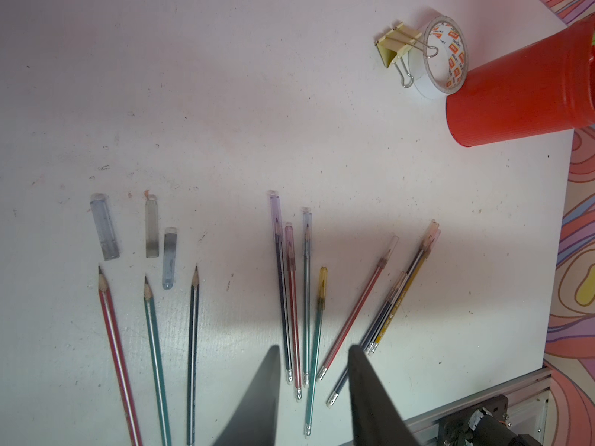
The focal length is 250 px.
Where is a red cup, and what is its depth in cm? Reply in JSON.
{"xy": [535, 84], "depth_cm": 28.1}
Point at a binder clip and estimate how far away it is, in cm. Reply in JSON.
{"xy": [393, 45], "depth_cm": 30.4}
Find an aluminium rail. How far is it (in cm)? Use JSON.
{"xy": [478, 393], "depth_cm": 47.7}
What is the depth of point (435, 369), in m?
0.416
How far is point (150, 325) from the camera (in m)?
0.228
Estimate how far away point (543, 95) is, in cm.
27.8
